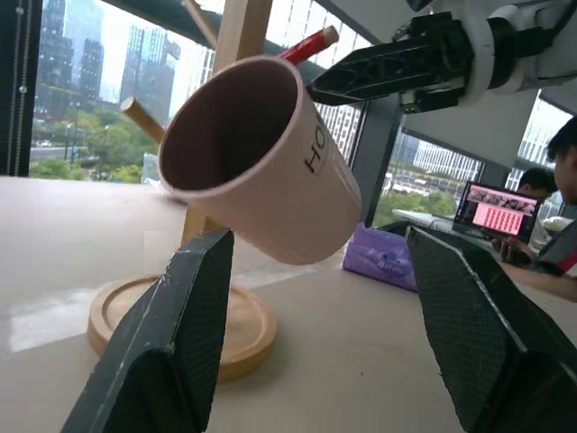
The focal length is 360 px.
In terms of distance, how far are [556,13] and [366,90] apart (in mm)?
141

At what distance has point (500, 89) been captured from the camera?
0.865 ft

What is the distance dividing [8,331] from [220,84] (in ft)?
0.621

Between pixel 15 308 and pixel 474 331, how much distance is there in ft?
0.888

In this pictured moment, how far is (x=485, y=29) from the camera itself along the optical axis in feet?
0.735

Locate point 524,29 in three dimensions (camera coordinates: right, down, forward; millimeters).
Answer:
(159, -128, 237)

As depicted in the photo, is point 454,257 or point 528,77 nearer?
point 454,257

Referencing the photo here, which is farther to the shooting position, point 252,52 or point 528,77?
point 528,77

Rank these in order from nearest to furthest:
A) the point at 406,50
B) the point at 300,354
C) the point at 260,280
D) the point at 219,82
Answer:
the point at 219,82, the point at 406,50, the point at 300,354, the point at 260,280

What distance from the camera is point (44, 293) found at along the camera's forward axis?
0.254 m

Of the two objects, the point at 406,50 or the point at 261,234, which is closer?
the point at 261,234

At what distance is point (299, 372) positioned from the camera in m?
0.236

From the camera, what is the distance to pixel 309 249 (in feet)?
0.605

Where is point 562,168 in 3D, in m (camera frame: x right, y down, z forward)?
(0.790, -0.144, 1.014)

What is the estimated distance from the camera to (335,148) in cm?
17.2

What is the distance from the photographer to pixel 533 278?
2.801ft

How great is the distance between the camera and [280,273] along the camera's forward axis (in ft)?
1.345

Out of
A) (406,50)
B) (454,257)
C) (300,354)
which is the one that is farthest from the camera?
(300,354)

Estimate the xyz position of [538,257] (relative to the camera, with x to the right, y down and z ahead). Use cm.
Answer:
(67.0, 10.6, 94.2)

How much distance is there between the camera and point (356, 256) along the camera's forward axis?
46.8 centimetres

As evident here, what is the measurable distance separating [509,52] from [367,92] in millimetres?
107

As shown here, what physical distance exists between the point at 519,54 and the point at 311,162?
19.5cm

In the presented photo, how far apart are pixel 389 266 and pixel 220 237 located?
0.396 metres
